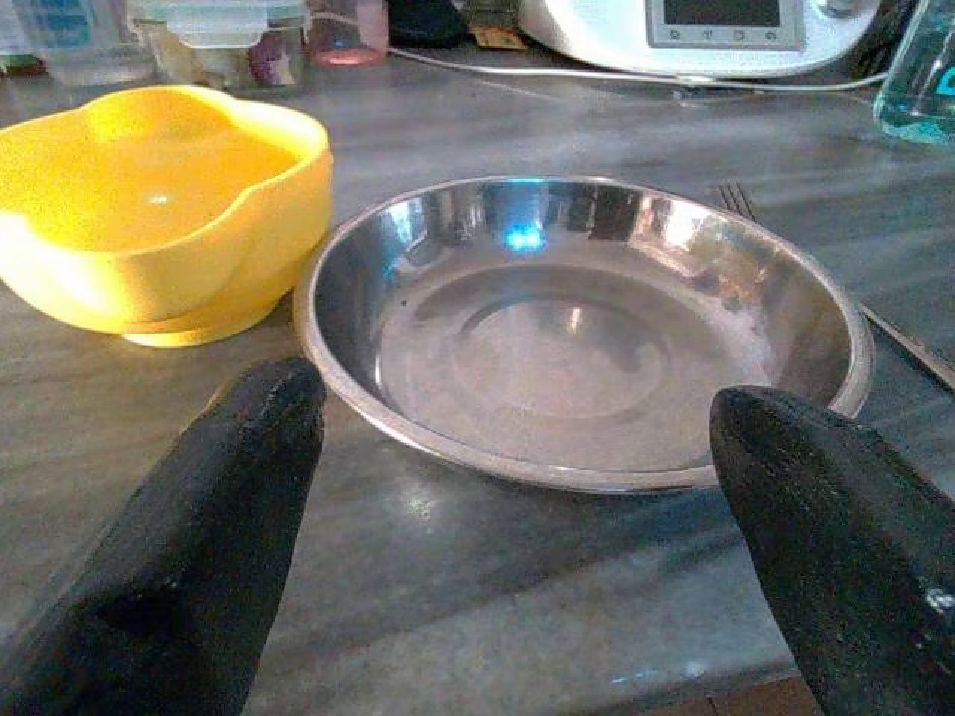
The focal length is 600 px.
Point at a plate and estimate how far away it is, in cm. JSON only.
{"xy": [582, 336], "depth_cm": 20.2}
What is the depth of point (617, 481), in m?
0.119
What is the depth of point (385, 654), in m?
0.119
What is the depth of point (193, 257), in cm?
15.1
